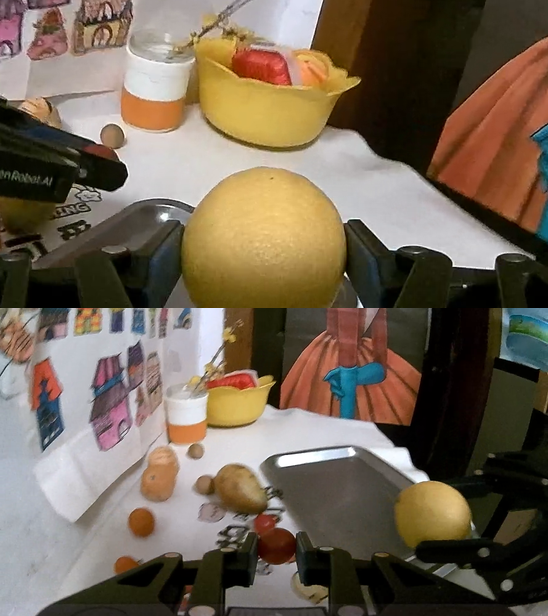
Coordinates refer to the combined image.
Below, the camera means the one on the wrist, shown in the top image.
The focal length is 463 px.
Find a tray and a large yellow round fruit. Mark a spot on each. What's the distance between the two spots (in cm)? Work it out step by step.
Tray: at (111, 230), depth ≈ 34.9 cm
Large yellow round fruit: at (264, 251), depth ≈ 11.3 cm
Gap across the image ≈ 13.4 cm
Depth gap = 34.9 - 11.3 = 23.6 cm
Straight-line distance = sqrt(gap across the image^2 + depth gap^2) = sqrt(13.4^2 + 23.6^2) = 27.1 cm
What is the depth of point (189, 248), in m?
0.12
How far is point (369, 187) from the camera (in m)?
0.55
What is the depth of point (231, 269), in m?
0.11
